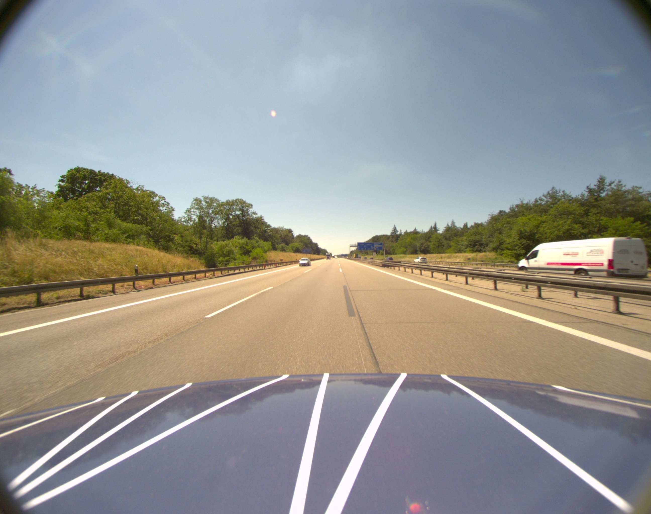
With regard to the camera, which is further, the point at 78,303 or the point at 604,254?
the point at 604,254

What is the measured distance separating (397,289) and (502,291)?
458 cm

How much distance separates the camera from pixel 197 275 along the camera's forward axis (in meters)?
19.2

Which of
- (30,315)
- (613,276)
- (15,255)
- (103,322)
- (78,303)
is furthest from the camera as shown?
(613,276)

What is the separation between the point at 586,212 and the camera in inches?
1661

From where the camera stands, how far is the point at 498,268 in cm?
3690

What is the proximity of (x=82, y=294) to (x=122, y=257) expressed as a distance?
6.65 m

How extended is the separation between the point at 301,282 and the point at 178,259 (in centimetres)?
1267

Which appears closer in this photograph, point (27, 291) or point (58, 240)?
point (27, 291)

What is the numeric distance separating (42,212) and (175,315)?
14.6 metres

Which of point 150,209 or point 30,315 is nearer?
point 30,315

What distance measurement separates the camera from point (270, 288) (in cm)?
1218

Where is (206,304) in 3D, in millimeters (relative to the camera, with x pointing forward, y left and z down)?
(8404, 4432, 1649)

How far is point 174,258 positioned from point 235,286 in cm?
1049

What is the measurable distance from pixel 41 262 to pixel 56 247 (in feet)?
6.35

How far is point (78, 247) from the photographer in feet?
44.7

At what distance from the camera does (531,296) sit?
9015 mm

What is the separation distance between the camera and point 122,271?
13.8m

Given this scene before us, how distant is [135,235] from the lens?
21.4 m

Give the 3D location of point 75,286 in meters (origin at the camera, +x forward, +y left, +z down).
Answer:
(9.32, 10.23, 1.12)

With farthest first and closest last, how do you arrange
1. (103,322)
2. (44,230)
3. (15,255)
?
(44,230) → (15,255) → (103,322)

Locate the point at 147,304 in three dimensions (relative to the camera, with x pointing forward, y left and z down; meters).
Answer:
(8.90, 6.98, 1.76)

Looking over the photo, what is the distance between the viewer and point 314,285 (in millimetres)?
12958
